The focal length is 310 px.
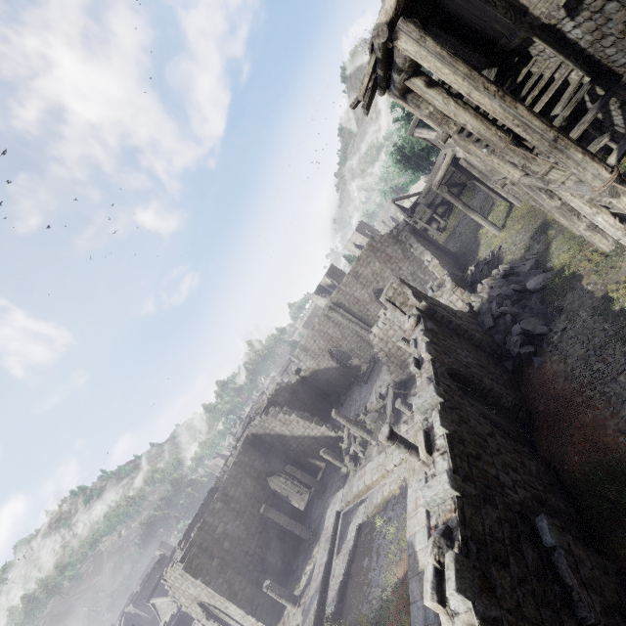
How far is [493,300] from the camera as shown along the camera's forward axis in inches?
596

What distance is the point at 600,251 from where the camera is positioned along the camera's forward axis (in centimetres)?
1097

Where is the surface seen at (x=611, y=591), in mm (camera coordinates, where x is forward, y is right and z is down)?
(5379, 5135, 4782)

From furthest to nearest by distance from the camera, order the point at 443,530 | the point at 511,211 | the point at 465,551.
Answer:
the point at 511,211 > the point at 443,530 > the point at 465,551

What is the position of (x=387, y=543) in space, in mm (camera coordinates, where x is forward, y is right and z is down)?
(13875, 3317, 10211)

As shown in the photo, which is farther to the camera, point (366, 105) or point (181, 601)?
point (181, 601)

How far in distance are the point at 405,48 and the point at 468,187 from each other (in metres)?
33.0

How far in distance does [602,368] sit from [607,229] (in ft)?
12.5

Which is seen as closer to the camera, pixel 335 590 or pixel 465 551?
pixel 465 551

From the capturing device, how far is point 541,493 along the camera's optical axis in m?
7.05

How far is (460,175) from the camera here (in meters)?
32.8

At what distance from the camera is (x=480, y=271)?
19094 mm

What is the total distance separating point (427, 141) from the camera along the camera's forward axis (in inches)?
808

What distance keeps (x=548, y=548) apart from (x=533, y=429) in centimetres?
502

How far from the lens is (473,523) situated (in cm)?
530

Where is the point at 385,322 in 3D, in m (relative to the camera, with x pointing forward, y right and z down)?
(19.42, 4.52, 0.58)

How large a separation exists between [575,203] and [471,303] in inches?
351

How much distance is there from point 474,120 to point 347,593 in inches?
761

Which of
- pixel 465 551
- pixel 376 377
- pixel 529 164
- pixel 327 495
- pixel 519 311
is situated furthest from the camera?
pixel 376 377

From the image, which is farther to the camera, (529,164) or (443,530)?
(529,164)

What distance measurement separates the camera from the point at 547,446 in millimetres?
9047

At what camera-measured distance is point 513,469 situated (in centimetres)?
721

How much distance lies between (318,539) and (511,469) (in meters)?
17.2
